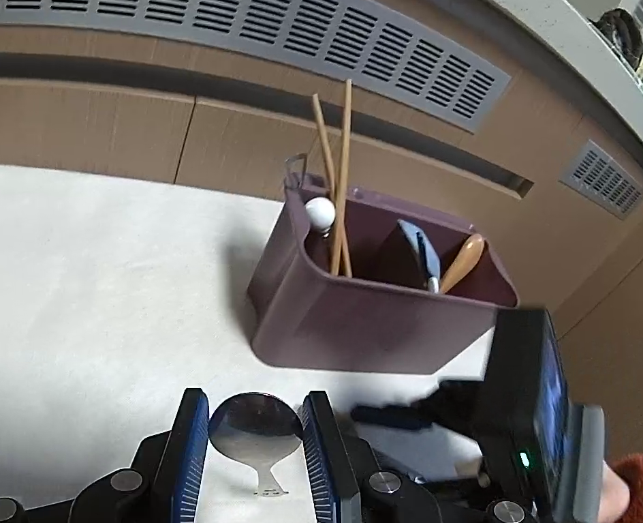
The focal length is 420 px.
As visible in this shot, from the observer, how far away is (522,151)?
46.3cm

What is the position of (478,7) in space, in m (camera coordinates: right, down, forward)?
(0.152, -0.230, 0.314)

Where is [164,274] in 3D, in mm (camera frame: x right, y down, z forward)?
(-118, 9, 302)

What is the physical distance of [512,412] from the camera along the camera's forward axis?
143 mm

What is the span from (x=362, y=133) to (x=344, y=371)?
0.764 ft

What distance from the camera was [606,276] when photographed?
753mm

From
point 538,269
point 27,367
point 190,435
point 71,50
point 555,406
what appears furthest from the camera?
point 538,269

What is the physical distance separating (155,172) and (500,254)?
50.7 centimetres

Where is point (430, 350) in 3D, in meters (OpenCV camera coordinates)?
(0.086, 0.067, 0.314)

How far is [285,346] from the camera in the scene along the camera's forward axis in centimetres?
27.2

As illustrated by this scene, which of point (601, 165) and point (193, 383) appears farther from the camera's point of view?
point (601, 165)

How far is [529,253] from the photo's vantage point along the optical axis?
642mm

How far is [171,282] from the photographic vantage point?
30.0 cm

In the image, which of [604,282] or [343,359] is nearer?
[343,359]

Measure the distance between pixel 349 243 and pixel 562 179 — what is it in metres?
0.406

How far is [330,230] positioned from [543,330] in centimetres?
15.3

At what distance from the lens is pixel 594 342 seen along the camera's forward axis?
0.764m

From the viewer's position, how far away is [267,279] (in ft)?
0.945

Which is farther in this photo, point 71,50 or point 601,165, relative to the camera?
point 601,165

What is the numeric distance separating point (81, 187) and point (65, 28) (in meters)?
0.143

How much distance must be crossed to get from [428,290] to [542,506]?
0.152 m

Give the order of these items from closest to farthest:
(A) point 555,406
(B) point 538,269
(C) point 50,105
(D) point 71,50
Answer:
(A) point 555,406 < (D) point 71,50 < (C) point 50,105 < (B) point 538,269

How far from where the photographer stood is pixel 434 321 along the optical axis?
28.0cm
